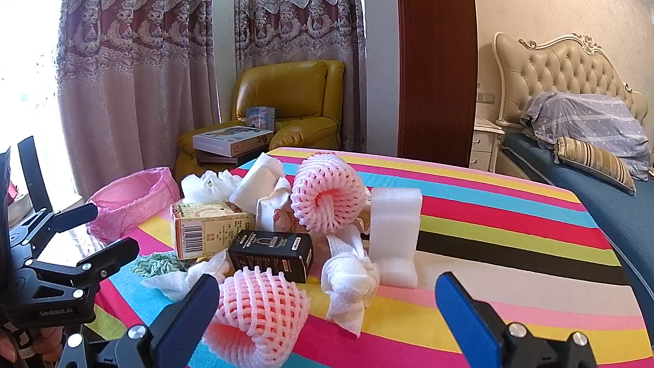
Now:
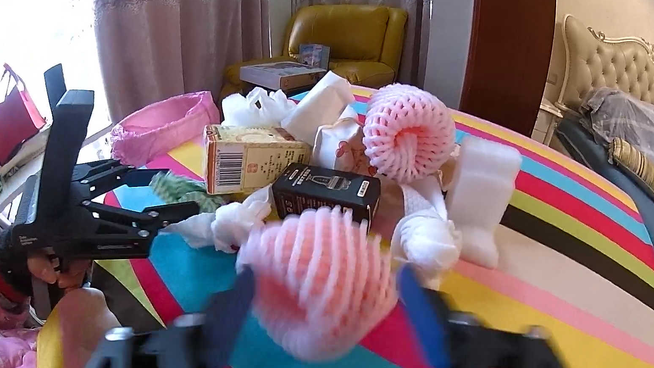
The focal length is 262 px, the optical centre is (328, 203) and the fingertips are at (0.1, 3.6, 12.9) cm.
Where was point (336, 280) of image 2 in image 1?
[269, 316]
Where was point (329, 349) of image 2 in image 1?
[273, 363]
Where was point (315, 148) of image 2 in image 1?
[257, 216]
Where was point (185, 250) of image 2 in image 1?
[165, 301]
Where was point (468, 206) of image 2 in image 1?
[382, 243]
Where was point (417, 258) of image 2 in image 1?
[338, 288]
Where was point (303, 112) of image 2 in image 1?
[244, 188]
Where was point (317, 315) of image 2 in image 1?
[261, 341]
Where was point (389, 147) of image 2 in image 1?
[311, 209]
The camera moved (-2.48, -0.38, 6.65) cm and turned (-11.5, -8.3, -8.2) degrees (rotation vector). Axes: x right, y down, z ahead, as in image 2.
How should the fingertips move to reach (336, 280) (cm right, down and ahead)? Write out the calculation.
In image 1: (269, 316)
Lens distortion: too large to triangulate
Depth ≈ 11.2 cm
Right of the camera = (x - centre x) · depth / focal length = (336 - 328) · 11.2 / 262 = 0.3 cm
Down from the camera = (y - centre y) · depth / focal length = (280 - 203) · 11.2 / 262 = 3.3 cm
From the fingertips = (right, down, depth) - fingertips = (0.3, 3.3, 11.2) - (0.1, 3.6, 12.9) = (0.2, -0.3, -1.7) cm
Between the fingers? yes
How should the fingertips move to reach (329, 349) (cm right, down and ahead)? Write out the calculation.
In image 1: (273, 363)
Lens distortion: too large to triangulate
Depth ≈ 11.6 cm
Right of the camera ≈ 0.1 cm
Down from the camera ≈ 7.2 cm
From the fingertips = (right, down, depth) - fingertips = (0.1, 7.2, 11.6) - (0.1, 3.6, 12.9) = (0.0, 3.6, -1.3) cm
Between the fingers? no
